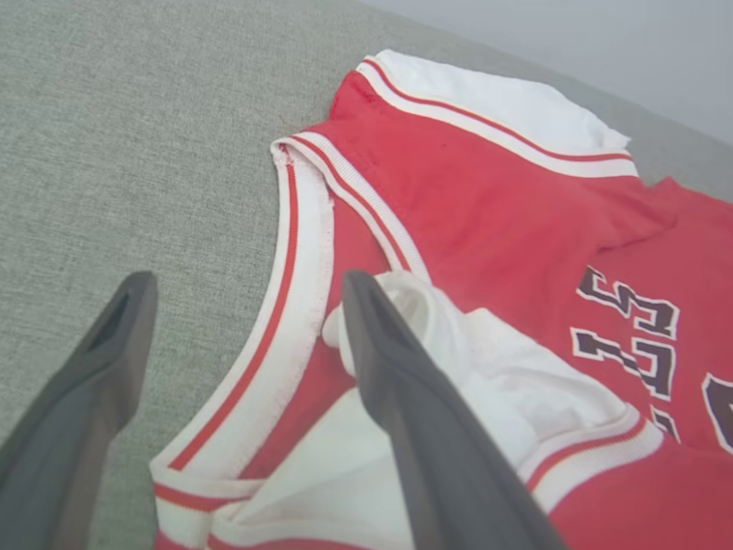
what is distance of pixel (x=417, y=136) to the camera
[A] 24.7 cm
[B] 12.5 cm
A
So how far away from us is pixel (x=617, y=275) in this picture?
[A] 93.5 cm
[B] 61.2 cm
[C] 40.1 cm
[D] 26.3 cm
D
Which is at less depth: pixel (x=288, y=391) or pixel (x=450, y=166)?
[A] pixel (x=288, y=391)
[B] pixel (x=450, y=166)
A
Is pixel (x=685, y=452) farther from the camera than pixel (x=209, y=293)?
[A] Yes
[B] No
A
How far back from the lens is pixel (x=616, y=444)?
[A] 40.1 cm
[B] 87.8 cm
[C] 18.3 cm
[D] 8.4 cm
C
